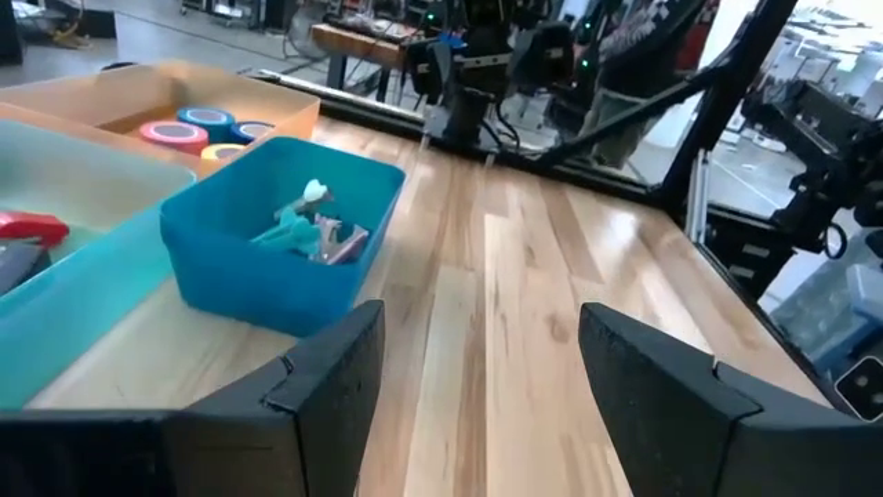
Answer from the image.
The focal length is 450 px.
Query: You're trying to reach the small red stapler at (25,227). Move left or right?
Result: left
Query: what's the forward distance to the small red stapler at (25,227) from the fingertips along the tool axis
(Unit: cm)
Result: 17.9
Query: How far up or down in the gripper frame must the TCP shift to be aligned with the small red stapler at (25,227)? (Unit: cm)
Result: 2.7 down
